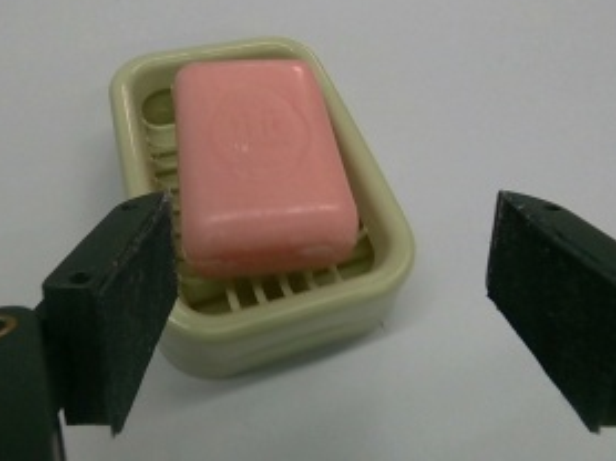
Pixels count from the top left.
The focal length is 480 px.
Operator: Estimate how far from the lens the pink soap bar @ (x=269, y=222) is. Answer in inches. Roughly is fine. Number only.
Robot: 6
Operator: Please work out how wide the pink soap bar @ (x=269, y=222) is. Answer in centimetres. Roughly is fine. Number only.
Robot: 5
